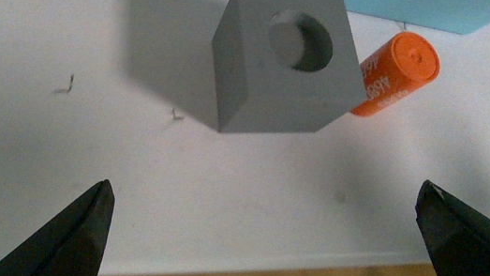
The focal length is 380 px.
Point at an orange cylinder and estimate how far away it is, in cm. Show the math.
Position in the image: (406, 63)
Endpoints: (376, 52), (402, 97)
Apparent span = √((402 - 376)² + (97 - 52)²) = 52 px
Real span ≈ 4.3 cm
Depth = focal length · real span / apparent span = 380 · 4.3 / 52 = 31.4 cm
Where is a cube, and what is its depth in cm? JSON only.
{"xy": [287, 71], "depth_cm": 25.5}
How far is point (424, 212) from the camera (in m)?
0.097
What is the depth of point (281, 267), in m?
0.286
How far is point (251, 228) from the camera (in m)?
0.292
